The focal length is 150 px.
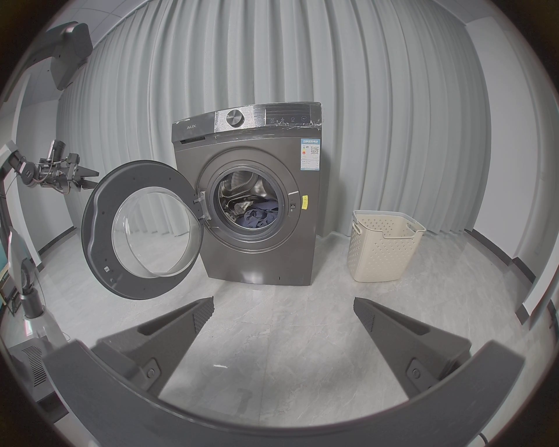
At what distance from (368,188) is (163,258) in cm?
171.7

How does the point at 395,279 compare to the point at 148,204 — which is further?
the point at 148,204

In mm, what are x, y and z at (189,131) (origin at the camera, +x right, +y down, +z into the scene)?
(-351, -354, 480)

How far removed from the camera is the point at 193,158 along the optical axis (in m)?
0.534

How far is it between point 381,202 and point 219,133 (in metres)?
1.230

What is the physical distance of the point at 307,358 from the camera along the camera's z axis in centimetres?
44.9

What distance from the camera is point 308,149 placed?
0.490 m

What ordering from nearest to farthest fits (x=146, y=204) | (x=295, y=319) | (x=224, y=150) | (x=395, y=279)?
(x=224, y=150)
(x=295, y=319)
(x=395, y=279)
(x=146, y=204)

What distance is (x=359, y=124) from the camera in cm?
86.7

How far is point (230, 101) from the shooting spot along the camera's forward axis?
87.3cm

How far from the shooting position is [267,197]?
0.859m

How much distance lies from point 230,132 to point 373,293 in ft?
3.313

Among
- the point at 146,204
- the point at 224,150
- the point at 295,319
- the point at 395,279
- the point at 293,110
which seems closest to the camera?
the point at 293,110

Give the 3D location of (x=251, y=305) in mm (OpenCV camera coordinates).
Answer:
(-137, 412, 691)

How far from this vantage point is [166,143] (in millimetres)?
978

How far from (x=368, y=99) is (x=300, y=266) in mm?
1174

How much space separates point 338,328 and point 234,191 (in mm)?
907

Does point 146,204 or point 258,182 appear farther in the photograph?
point 146,204

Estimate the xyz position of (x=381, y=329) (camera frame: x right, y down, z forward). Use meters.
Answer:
(0.059, 0.062, 0.066)

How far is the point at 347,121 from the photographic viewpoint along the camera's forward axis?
0.891 metres

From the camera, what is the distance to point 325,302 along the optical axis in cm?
69.1

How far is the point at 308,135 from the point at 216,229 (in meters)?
0.550

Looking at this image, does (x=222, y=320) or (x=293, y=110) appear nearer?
(x=293, y=110)
